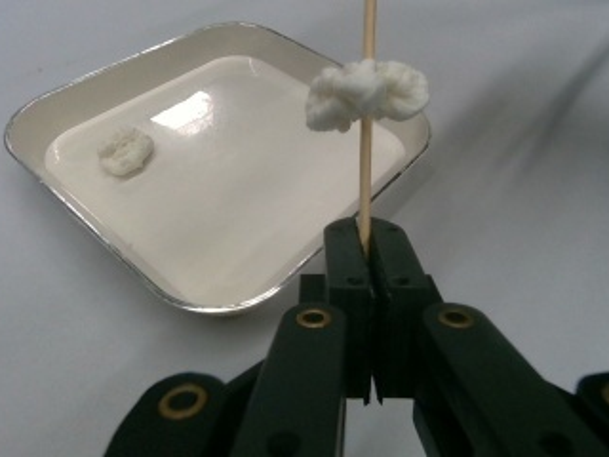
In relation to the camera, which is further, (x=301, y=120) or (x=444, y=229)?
(x=301, y=120)

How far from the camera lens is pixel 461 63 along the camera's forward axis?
0.271m

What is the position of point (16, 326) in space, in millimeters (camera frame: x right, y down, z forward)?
(-99, 34, 145)

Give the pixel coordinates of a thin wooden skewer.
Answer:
(366, 172)

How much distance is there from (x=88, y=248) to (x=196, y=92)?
4.24 inches

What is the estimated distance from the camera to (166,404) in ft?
0.189

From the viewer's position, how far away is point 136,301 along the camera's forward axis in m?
0.153

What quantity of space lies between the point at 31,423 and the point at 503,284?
6.75 inches

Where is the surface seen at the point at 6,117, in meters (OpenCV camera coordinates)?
(-0.149, -0.056, 0.211)

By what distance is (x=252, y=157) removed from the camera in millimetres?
200

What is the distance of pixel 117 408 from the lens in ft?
0.427

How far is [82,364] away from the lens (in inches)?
5.42

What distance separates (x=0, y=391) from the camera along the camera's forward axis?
131mm

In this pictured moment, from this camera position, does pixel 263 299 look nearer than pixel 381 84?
No

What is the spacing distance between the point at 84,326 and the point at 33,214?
61 millimetres

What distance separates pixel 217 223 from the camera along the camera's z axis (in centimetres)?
17.4

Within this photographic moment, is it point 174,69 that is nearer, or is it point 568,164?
point 568,164

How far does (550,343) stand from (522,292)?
2.2 centimetres

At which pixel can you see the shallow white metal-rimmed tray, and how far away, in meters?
(86, 86), 0.204 meters
